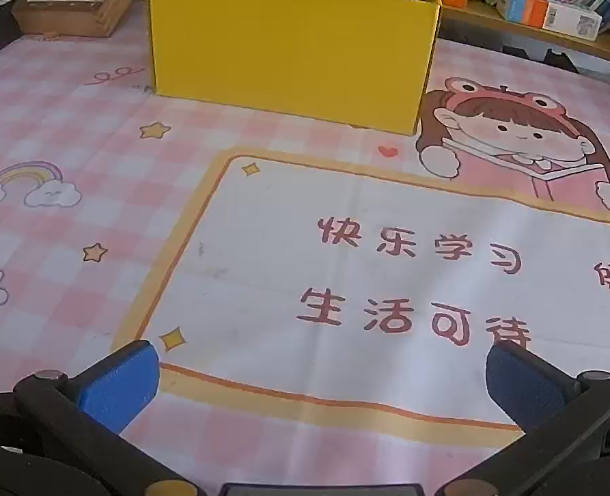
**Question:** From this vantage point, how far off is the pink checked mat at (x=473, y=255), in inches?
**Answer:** ~12.6 in

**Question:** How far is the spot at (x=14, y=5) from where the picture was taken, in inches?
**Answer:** ~20.6 in

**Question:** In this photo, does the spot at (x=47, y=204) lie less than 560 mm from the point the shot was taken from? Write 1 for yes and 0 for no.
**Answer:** 1

